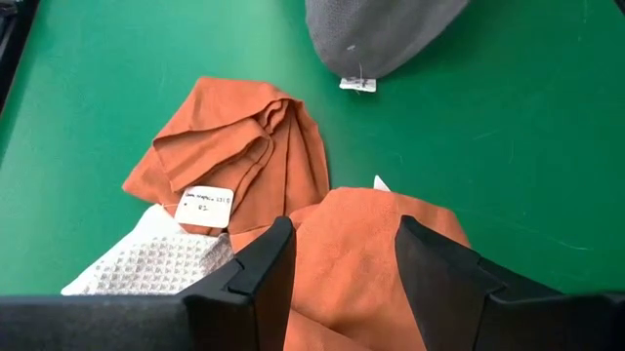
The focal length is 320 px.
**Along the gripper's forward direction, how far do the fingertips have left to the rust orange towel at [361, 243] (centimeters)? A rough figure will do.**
7

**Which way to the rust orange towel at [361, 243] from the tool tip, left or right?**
right

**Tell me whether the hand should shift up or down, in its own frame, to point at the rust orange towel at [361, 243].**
down

